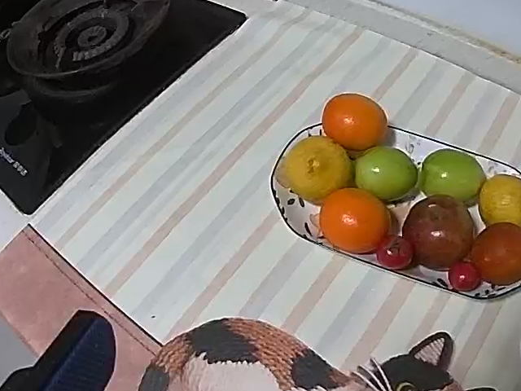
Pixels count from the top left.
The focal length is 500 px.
Operator: After turning this image a quarter turn counterclockwise, is the yellow citrus above or below the dark red-green fruit seen at <440, 230>?
Robot: below
Operator: In pixel coordinates, is x of the dark red-green fruit seen at <440, 230> minus x of the yellow citrus negative or positive?
Robot: positive
Operator: If each half of the frame held a separate inventory, which half's inventory, right or left, would be missing the deep orange fruit seen at <502, 252>?
Robot: left
Operator: Reading the photo as a north-up map, which of the yellow citrus or the dark red-green fruit seen at <440, 230> would you reach first when walking in from its southern edge?
Robot: the dark red-green fruit
